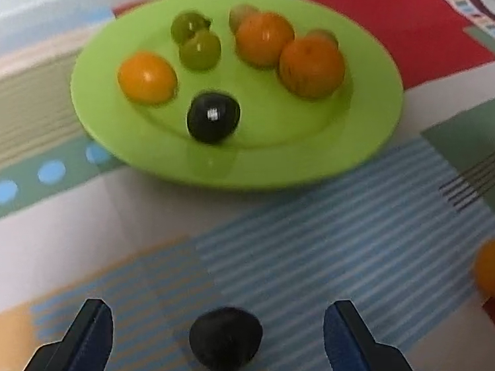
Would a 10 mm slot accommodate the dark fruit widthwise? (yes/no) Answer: no
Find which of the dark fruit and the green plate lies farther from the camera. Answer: the green plate
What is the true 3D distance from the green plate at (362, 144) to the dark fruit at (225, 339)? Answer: roughly 132 mm
